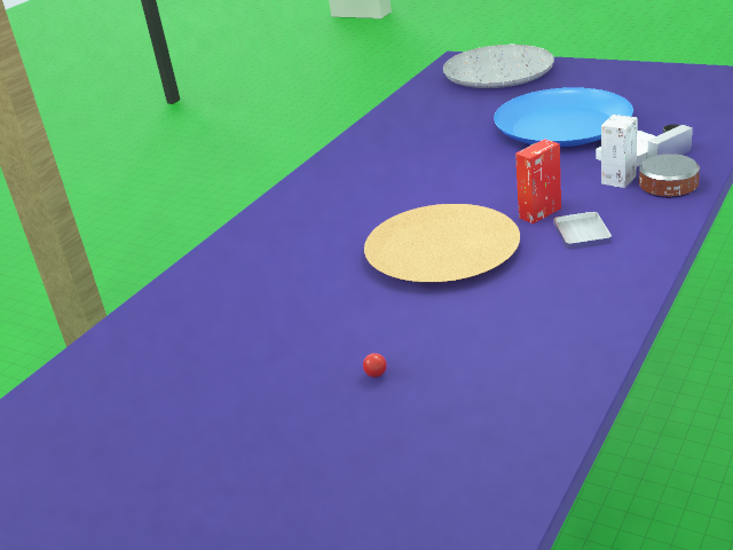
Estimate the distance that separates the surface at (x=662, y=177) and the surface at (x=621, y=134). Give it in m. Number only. 0.086
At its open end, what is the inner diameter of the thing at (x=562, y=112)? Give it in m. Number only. 0.234
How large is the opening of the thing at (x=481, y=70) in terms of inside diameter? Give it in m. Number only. 0.220
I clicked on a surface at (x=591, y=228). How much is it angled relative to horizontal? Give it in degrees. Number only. 0
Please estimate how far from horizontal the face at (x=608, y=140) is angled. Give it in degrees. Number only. 90
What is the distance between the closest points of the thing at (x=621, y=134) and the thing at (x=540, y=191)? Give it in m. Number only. 0.097
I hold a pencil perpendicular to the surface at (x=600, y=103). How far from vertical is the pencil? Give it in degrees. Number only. 31
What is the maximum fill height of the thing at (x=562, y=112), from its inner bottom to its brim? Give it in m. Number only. 0.025
